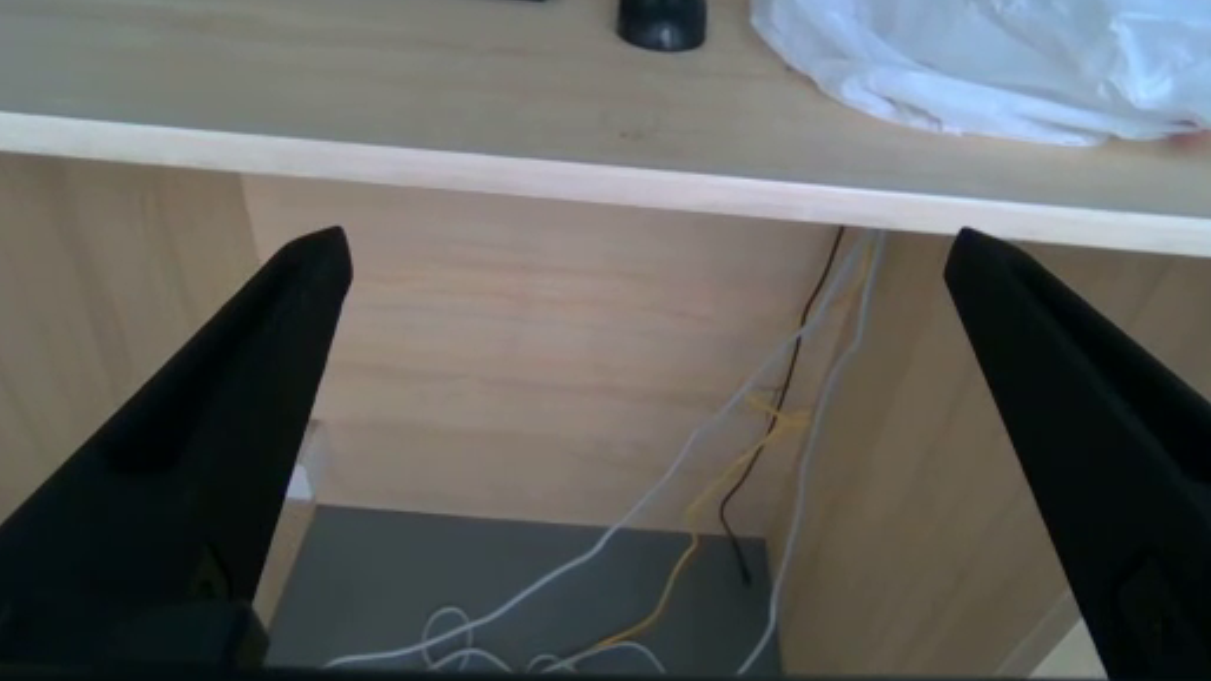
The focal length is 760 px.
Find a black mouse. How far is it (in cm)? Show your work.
Location: (663, 1)
Endpoints: (620, 9), (705, 9)
Size in pixels = 705 - 620 = 85 px
Actual size ~ 4.6 cm
Distance = focal length * actual size / size in pixels = 760 * 4.6 / 85 = 41.1 cm
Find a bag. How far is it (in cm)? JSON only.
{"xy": [978, 5], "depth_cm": 32.6}
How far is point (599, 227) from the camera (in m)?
0.848
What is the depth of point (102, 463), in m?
0.078
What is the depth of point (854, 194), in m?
0.300
